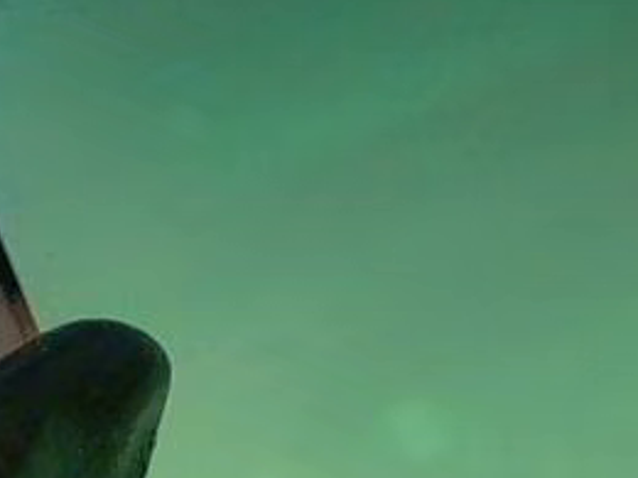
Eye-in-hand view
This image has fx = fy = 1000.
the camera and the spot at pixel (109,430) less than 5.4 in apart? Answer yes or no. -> yes
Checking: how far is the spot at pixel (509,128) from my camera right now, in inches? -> I'd say 17.1 in.
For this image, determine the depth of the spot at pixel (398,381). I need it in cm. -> The camera is 34.5 cm from the spot at pixel (398,381).
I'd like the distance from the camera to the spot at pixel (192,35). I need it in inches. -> It's roughly 20.5 in from the lens.
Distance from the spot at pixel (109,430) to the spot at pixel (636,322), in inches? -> About 11.4 in, straight-line.
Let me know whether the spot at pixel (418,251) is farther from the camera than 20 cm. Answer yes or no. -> yes
